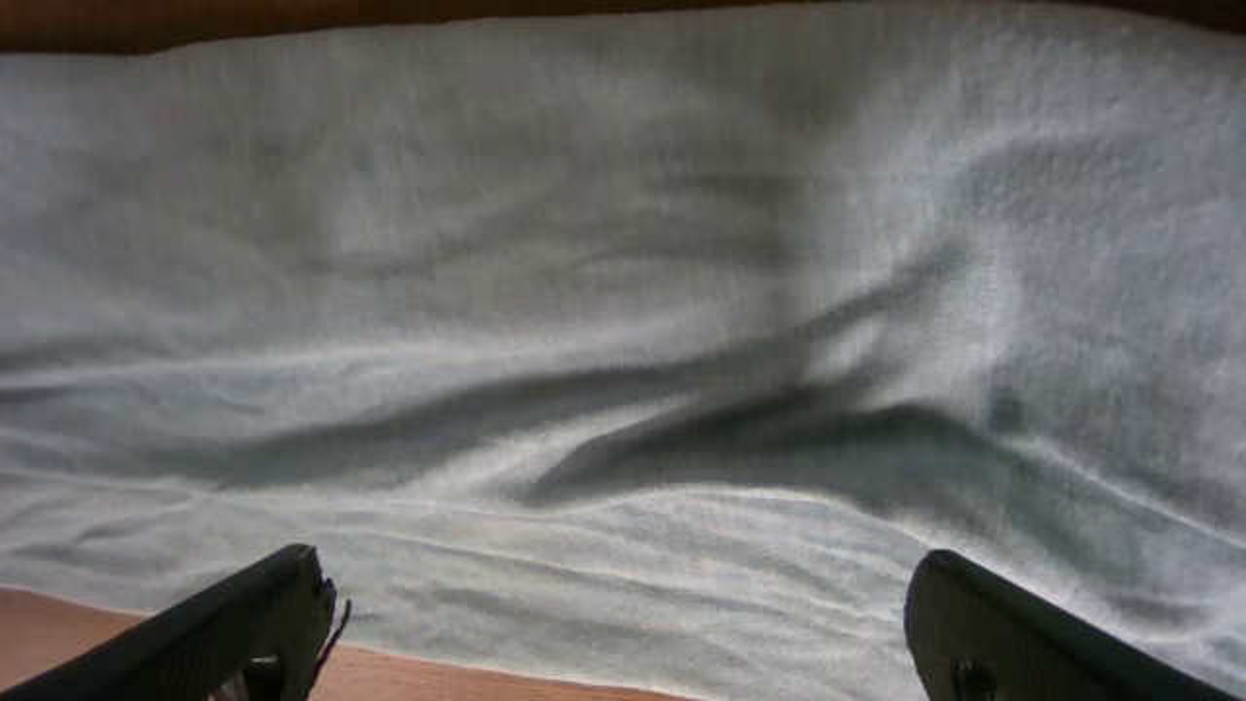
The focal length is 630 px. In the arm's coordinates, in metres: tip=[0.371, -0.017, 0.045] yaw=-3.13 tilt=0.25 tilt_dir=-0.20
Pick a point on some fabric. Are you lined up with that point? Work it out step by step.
Fabric: pixel (629, 320)
Where the gripper would land: (676, 418)
Error right in the picture ≈ -0.012 m
Error up in the picture ≈ 0.022 m
Picture right, in the arm's axes = (cos(yaw), sin(yaw)) = (cos(-3.13), sin(-3.13)) = (-1.000, -0.012)
Picture up, in the arm's axes = (-sin(yaw), cos(yaw)) = (0.012, -1.000)
Move = error right × picture right + error up × picture up = -0.012 × (-1.000, -0.012) + 0.022 × (0.012, -1.000) = (0.012, -0.022) m
Goal = tip + move = (0.371, -0.017) + (0.012, -0.022) = (0.383, -0.039) m
Length of the move = √(0.012² + (-0.022)²) = 0.025 m
Lined up (within 0.02 m)? 0.025 ≥ 0.02, so no
